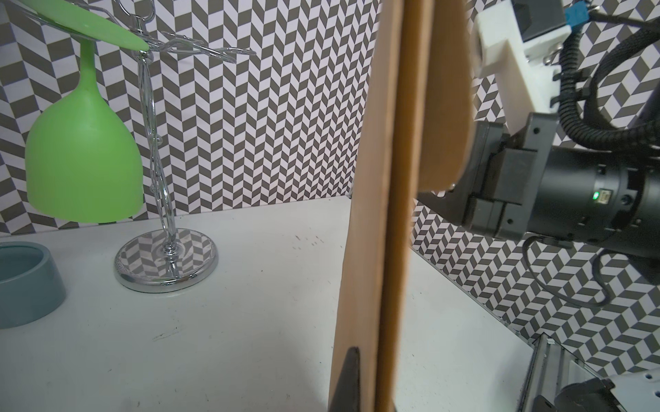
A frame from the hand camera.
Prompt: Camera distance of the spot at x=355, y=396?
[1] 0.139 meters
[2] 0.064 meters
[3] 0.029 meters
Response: [2]

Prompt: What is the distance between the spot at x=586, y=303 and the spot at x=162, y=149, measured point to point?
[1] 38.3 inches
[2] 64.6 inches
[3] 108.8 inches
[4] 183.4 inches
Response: [1]

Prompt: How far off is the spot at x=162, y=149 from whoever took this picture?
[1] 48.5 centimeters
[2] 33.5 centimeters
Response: [1]

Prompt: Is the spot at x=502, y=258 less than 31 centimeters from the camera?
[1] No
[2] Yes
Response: [1]

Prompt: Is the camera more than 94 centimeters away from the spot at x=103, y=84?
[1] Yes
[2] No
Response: [2]

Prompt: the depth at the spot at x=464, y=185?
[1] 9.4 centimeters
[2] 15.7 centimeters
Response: [2]

